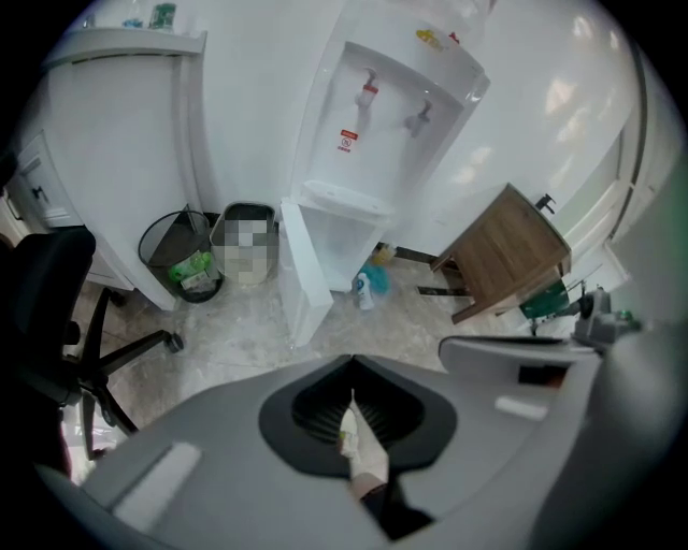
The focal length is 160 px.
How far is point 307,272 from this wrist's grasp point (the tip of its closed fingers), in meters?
0.18

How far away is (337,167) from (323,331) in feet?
1.77

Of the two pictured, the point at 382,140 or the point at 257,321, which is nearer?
the point at 382,140

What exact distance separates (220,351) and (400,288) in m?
0.86

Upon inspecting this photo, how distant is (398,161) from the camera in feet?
1.01

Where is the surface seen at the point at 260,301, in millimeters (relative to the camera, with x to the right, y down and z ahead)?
(-332, 100, 579)

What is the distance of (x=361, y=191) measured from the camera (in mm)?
369

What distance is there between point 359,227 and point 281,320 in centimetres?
43.4

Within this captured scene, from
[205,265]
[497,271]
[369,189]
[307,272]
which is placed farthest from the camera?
[497,271]

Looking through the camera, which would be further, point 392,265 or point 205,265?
point 392,265

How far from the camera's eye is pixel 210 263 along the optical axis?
47.1cm

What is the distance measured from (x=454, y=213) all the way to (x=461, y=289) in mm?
634

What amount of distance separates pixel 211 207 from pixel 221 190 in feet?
0.40

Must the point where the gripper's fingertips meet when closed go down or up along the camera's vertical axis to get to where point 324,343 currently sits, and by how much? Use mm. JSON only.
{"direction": "down", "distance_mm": 201}

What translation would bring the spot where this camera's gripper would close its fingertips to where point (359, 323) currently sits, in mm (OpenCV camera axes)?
(46, 152, 558)

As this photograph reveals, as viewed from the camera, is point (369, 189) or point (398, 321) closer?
point (369, 189)

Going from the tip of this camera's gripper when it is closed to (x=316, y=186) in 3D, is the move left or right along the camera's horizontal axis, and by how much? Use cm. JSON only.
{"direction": "left", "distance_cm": 7.5}

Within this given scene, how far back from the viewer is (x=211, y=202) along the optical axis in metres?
0.55

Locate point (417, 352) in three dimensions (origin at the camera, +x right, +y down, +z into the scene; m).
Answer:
(0.326, 0.358, 0.673)

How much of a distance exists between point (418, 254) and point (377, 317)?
565 mm

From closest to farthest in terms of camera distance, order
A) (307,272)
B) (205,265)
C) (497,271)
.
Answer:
(307,272)
(205,265)
(497,271)

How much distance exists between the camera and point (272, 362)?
480mm

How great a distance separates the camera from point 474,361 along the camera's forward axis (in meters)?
0.07

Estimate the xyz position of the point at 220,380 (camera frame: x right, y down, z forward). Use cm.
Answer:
(-40.2, 33.8, 38.7)

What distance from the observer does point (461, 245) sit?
0.87 meters

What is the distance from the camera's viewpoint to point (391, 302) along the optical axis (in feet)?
2.60

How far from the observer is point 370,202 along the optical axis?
0.37m
